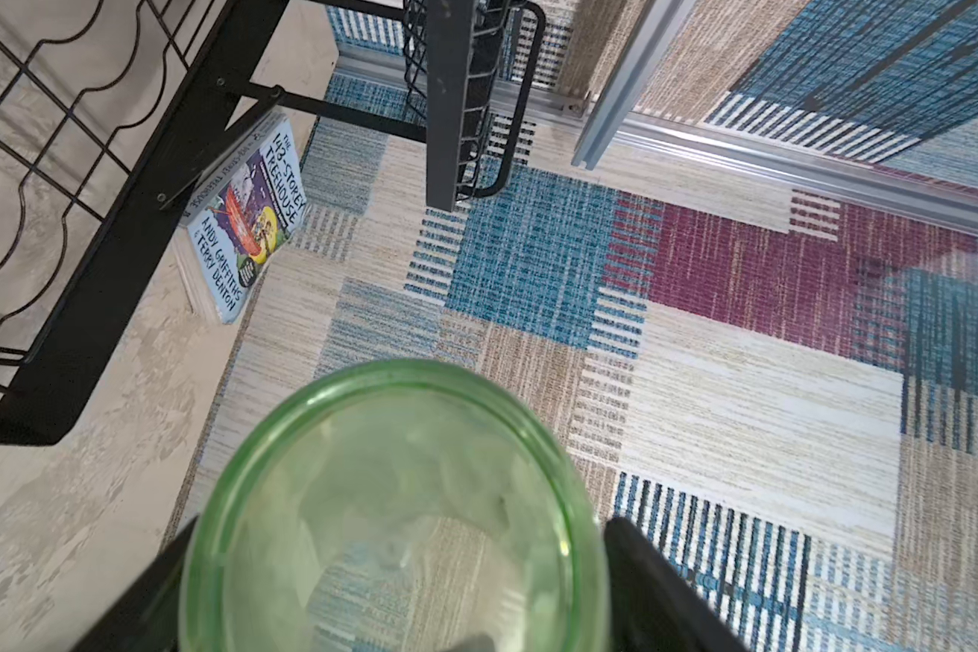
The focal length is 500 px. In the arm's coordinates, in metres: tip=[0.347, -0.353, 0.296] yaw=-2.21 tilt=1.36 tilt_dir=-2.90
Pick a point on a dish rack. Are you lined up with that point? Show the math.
Dish rack: pixel (9, 81)
Where the gripper would land if it went straight down: left of the image
Gap right in the image ~ 0.137 m
Gap up in the image ~ -0.097 m
Image right, in the arm's axes = (cos(yaw), sin(yaw)) = (cos(-2.21), sin(-2.21)) = (-0.597, -0.803)
Image up, in the arm's axes = (-sin(yaw), cos(yaw)) = (0.803, -0.597)
Move = gap right * image right + gap up * image up = 0.137 * (-0.597, -0.803) + (-0.097) * (0.803, -0.597) = (-0.160, -0.052) m
Goal = tip + move = (0.347, -0.353) + (-0.160, -0.052) = (0.187, -0.405) m
Distance to move = sqrt((-0.160)**2 + (-0.052)**2) = 0.168 m
Lined up (within 0.02 m)? 0.168 >= 0.02, so no
